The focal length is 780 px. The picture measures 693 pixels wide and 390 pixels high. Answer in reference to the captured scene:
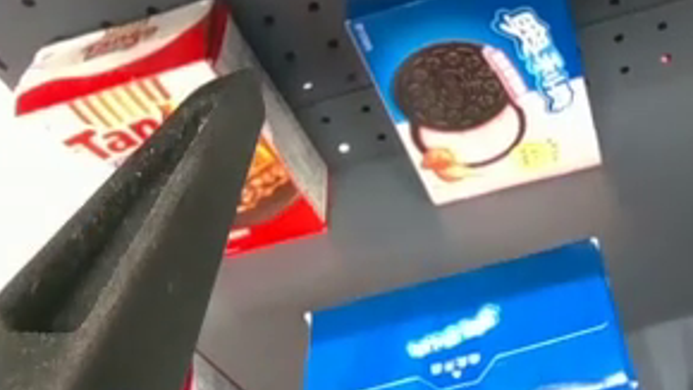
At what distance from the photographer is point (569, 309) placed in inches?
8.43

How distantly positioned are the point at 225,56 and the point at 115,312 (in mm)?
324

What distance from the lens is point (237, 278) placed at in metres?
0.484

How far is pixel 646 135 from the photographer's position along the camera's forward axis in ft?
1.391

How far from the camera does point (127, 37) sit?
410 millimetres

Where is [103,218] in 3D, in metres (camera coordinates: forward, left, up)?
(0.096, 0.027, -0.003)

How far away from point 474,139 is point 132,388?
34.2 centimetres

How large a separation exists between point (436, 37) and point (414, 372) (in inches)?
7.34

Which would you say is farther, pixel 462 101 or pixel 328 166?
pixel 328 166

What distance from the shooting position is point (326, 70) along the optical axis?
0.452 metres

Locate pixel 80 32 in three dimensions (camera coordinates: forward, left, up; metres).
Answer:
(0.431, 0.134, 0.085)

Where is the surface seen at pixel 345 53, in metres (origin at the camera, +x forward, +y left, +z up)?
(0.442, -0.001, 0.079)

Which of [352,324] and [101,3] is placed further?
[101,3]

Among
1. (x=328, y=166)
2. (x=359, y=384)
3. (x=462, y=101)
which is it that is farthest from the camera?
(x=328, y=166)

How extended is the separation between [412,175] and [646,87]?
15.3cm

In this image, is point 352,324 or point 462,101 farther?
point 462,101

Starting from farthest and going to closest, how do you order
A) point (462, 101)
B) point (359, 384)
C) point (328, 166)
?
point (328, 166), point (462, 101), point (359, 384)

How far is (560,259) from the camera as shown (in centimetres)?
22.6

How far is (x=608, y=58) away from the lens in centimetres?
43.5

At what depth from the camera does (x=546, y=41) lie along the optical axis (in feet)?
1.179

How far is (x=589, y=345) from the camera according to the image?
0.207 m

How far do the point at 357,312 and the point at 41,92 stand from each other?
236 mm

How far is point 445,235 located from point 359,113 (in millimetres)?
92
